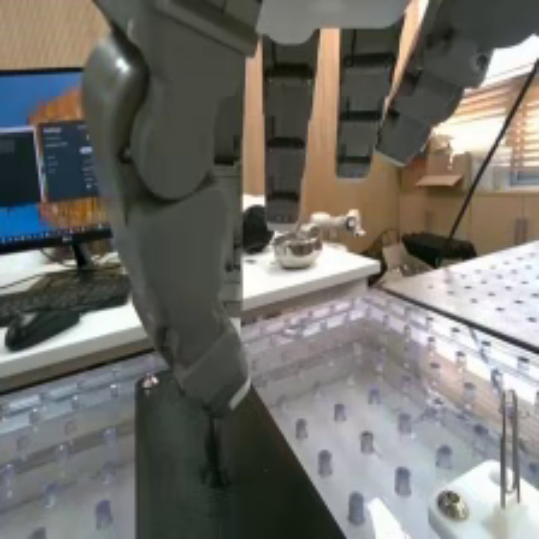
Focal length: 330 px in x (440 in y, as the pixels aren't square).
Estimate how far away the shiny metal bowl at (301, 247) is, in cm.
75.6
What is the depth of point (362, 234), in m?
2.847
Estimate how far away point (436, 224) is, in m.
2.936
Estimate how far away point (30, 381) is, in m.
0.508
